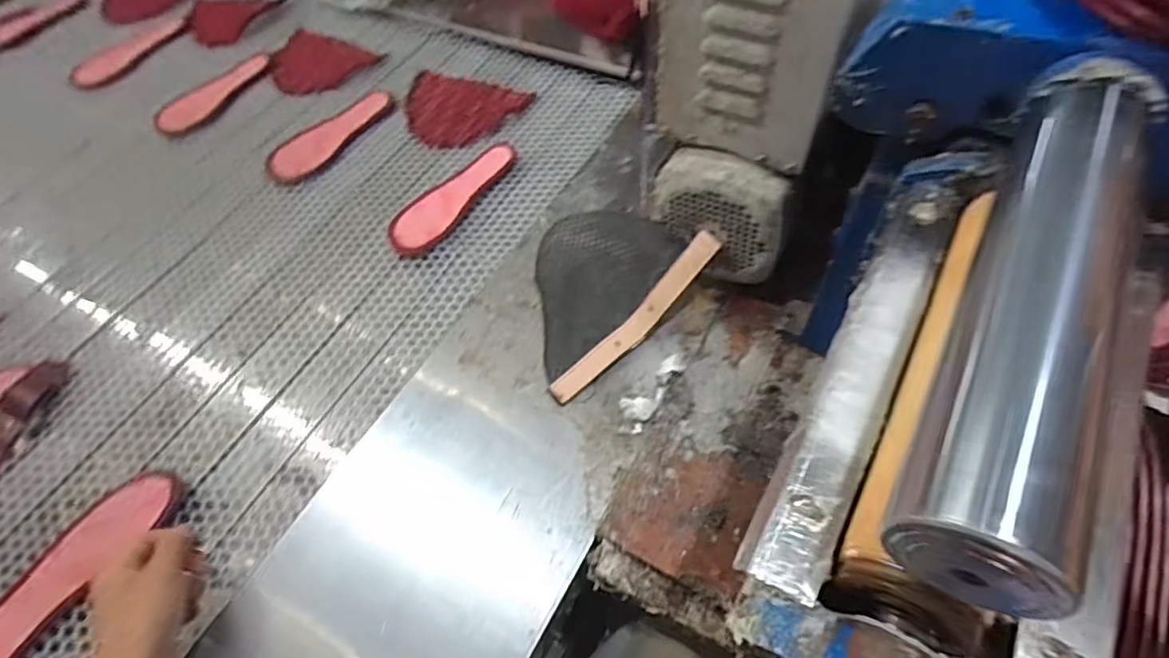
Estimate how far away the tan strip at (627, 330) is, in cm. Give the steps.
Edges: (718, 239), (557, 401)
Physical size ≈ 23.1 cm
Size in pixels = √((718 - 557)² + (401 - 239)²) = 228 px
Focal length ≈ 590 px
Distance from the camera = focal length × physical size / size in pixels = 590 × 23.1 / 228 = 59.8 cm
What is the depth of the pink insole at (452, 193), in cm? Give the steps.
Edges: (393, 248), (514, 148)
Physical size ≈ 21.2 cm
Size in pixels = √((514 - 393)² + (248 - 148)²) = 157 px
Distance from the camera = focal length × physical size / size in pixels = 590 × 21.2 / 157 = 79.7 cm
